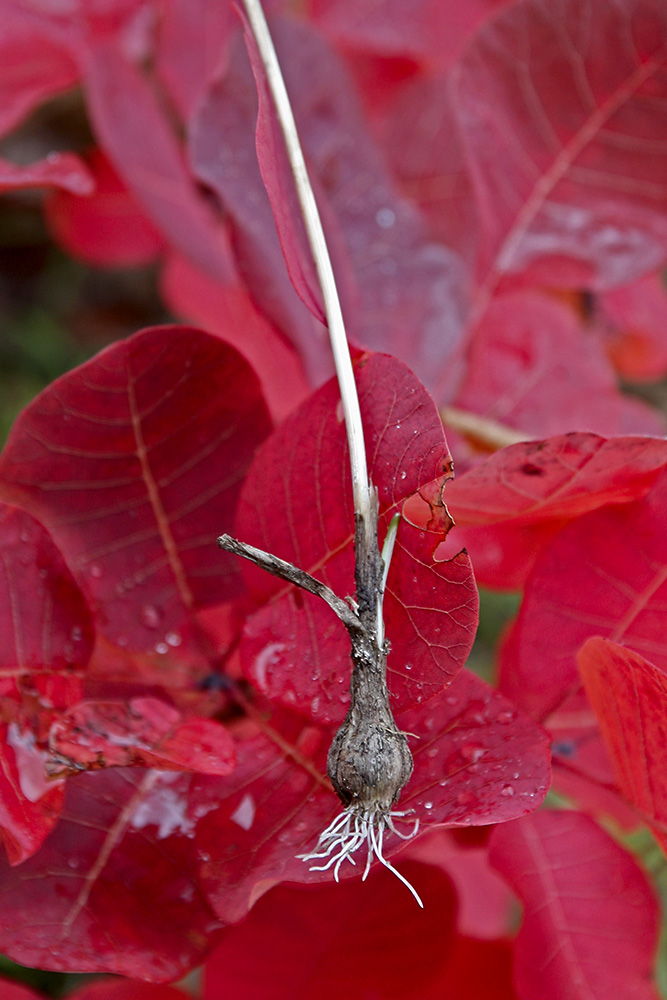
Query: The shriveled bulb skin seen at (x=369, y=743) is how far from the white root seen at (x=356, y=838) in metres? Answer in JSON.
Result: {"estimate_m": 0.019}
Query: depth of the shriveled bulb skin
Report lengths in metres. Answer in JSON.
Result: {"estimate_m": 0.229}
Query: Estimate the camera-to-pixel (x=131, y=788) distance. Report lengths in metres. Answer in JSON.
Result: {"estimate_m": 0.278}
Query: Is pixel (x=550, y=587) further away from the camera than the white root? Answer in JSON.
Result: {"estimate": true}
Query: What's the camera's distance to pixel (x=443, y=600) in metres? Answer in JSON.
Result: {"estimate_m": 0.238}
